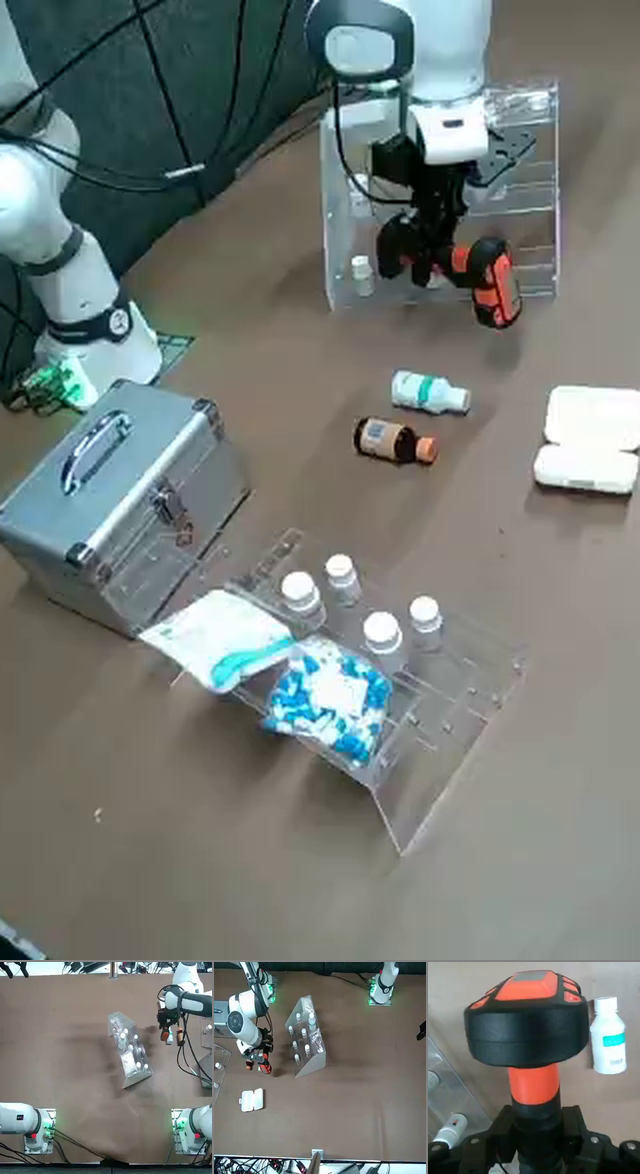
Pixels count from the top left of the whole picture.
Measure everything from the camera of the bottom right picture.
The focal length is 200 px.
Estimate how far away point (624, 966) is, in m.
0.266
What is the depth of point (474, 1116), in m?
0.333
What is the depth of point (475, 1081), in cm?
31.4
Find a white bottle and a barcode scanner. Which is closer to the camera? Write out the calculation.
White bottle: at (608, 1035), depth ≈ 25.3 cm
Barcode scanner: at (526, 1034), depth ≈ 7.5 cm
Comparison: 7.5 < 25.3
Closer to the camera: barcode scanner
